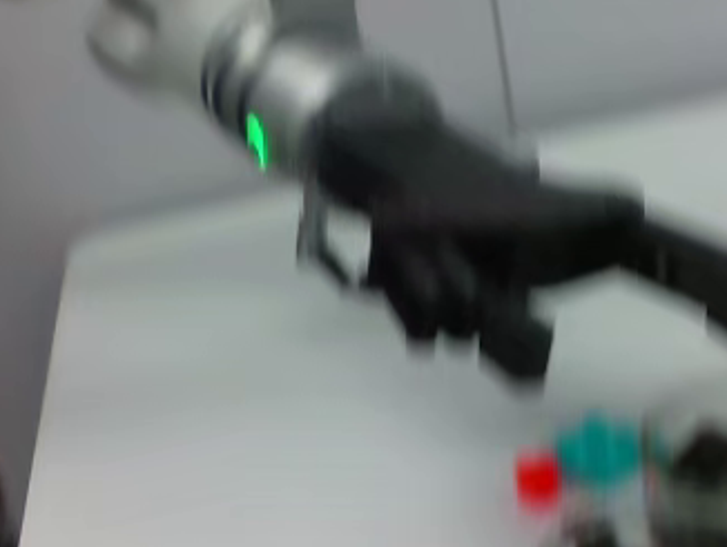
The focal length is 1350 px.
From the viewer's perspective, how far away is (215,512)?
1.761 feet

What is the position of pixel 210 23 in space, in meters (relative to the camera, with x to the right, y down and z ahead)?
(-0.060, -0.098, 0.527)

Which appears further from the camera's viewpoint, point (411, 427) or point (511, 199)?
point (411, 427)

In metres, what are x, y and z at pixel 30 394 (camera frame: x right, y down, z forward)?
(-0.225, 0.081, 0.925)

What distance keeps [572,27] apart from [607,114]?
2.66 inches

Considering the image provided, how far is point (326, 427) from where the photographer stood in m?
0.580

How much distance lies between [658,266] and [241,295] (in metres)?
0.323

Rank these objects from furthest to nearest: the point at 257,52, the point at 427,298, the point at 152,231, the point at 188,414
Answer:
the point at 152,231 → the point at 188,414 → the point at 257,52 → the point at 427,298

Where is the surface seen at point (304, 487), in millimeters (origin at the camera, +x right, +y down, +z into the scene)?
(-23, 85, 541)

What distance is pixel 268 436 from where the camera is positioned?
0.584 m

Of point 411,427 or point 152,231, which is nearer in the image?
point 411,427

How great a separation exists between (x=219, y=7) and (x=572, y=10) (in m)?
0.413

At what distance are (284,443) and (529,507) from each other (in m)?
0.123

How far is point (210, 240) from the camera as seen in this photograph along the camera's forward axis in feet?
2.658

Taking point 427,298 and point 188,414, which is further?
point 188,414

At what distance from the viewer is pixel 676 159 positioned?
30.95 inches

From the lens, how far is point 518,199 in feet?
1.447

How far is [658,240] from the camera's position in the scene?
444mm

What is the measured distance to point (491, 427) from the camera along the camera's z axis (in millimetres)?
553

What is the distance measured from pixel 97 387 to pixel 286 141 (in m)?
0.213

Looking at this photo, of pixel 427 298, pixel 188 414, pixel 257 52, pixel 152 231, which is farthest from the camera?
pixel 152 231

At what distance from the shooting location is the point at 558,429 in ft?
1.776

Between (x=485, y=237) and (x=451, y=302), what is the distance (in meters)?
0.023
